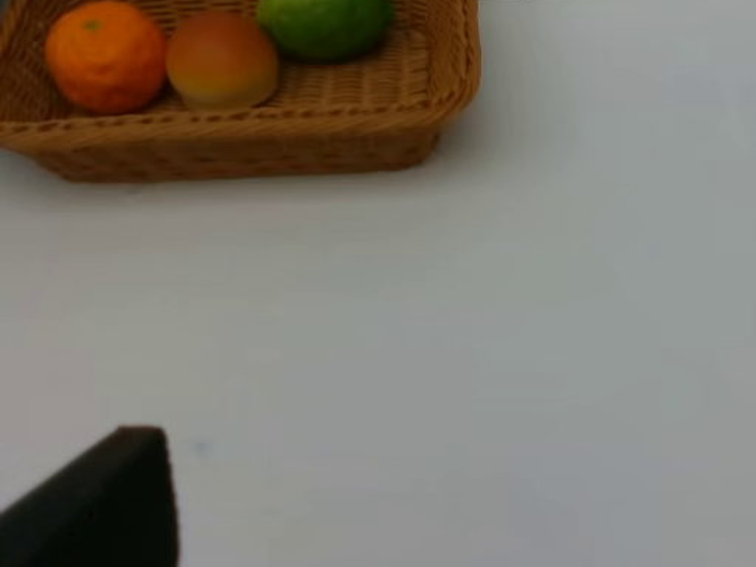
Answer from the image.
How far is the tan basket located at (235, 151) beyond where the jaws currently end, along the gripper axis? roughly 39.3 cm
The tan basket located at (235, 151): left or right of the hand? left
